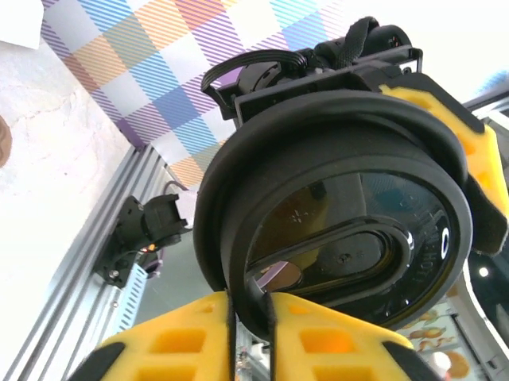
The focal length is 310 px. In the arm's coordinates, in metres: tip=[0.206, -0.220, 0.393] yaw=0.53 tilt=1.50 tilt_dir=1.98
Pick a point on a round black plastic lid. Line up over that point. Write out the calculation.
Round black plastic lid: pixel (343, 231)
Spot straight below the gripper: (252, 309)
Error right in the image ≈ -0.007 m (measured parallel to the ground, though from here the point appears right of the landing spot)
Error up in the image ≈ 0.010 m
Image right, in the arm's axes = (cos(yaw), sin(yaw)) = (cos(0.53), sin(0.53)) = (0.863, 0.506)
Image up, in the arm's axes = (-sin(yaw), cos(yaw)) = (-0.506, 0.863)
Move = error right × image right + error up × image up = -0.007 × (0.863, 0.506) + 0.010 × (-0.506, 0.863) = (-0.011, 0.005) m
Goal = tip + move = (0.206, -0.220) + (-0.011, 0.005) = (0.195, -0.215) m
Distance to move = √((-0.011)² + 0.005²) = 0.012 m
Already lined up (within 0.02 m)? 0.012 < 0.02, so yes
